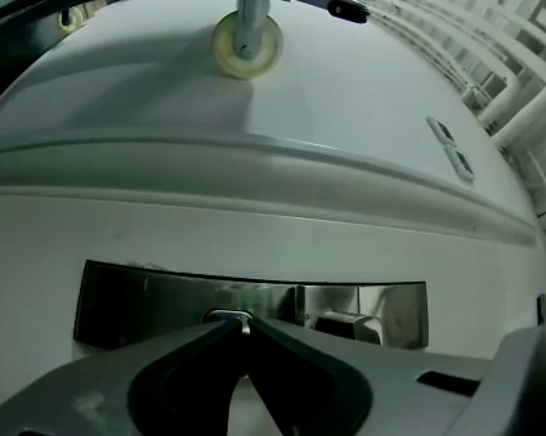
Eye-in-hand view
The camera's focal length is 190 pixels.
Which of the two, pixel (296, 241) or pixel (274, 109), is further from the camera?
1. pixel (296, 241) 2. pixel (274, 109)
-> 2
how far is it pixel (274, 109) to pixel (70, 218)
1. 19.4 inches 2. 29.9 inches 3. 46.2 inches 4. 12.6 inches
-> 4
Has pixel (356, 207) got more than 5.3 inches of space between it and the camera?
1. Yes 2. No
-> 1
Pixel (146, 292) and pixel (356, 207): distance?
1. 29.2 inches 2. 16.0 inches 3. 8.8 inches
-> 3
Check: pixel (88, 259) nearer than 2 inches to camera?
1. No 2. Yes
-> 1
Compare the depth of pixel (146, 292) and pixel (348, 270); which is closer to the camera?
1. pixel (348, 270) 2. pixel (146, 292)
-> 2
